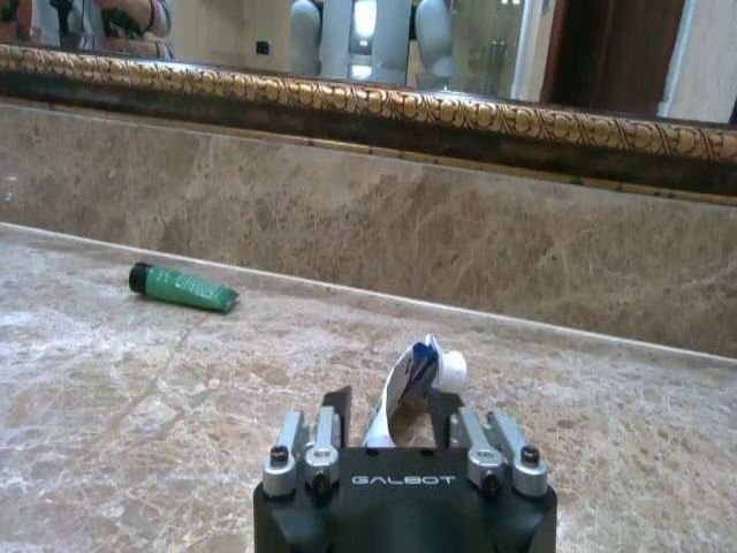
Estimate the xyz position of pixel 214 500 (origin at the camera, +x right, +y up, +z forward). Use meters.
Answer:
(-0.080, -0.083, 0.192)

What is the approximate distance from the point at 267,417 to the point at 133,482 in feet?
0.257

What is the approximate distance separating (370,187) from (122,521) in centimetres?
33.0

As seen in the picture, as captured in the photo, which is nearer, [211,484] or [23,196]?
[211,484]

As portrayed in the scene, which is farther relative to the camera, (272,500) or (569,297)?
(569,297)

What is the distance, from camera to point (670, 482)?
9.38 inches

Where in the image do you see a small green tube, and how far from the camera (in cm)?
(185, 287), 36.7 cm

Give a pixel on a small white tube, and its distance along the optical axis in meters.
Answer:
(405,388), 0.274 meters

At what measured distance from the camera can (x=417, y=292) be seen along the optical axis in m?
0.449

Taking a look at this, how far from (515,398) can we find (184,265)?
1.317 ft

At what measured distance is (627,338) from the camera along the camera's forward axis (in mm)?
420

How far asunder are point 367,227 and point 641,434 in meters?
0.297

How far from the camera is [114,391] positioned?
9.97 inches

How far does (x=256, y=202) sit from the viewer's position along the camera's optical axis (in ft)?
1.510

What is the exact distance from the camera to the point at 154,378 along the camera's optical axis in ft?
0.884

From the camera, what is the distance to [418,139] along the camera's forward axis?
1.368ft

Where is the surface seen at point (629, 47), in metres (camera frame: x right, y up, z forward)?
(0.727, 0.502, 1.045)

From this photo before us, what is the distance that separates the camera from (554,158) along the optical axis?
397 millimetres
